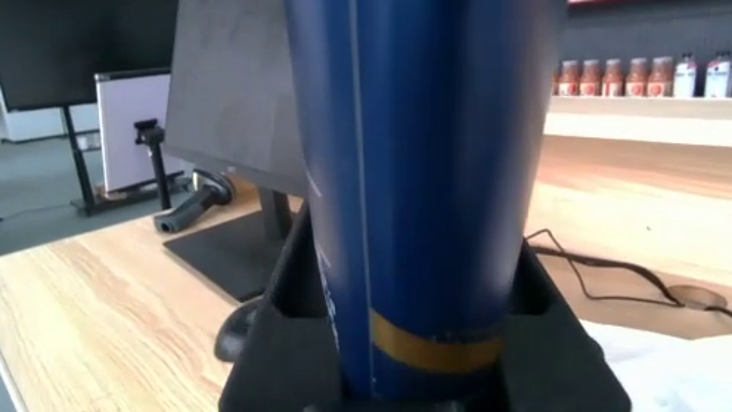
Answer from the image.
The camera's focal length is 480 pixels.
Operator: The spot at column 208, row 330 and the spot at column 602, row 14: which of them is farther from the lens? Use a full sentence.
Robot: For the spot at column 208, row 330 versus the spot at column 602, row 14, the deeper object is the spot at column 602, row 14.
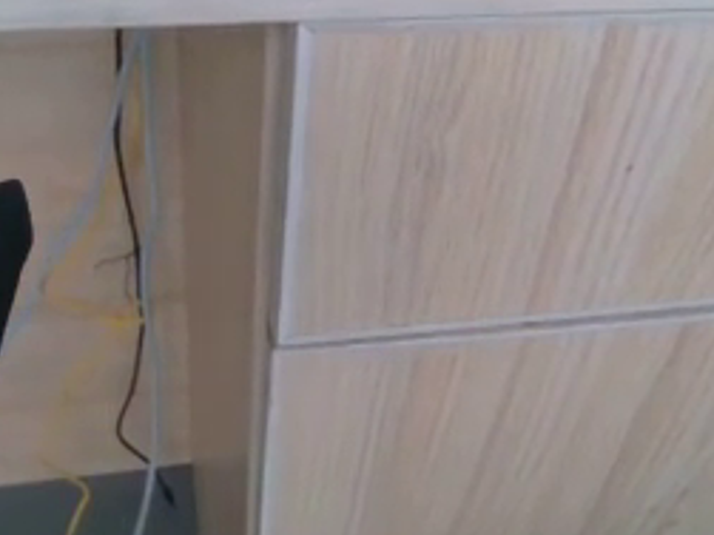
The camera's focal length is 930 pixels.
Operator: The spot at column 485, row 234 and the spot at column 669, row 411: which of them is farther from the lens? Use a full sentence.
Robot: For the spot at column 485, row 234 versus the spot at column 669, row 411, the deeper object is the spot at column 669, row 411.
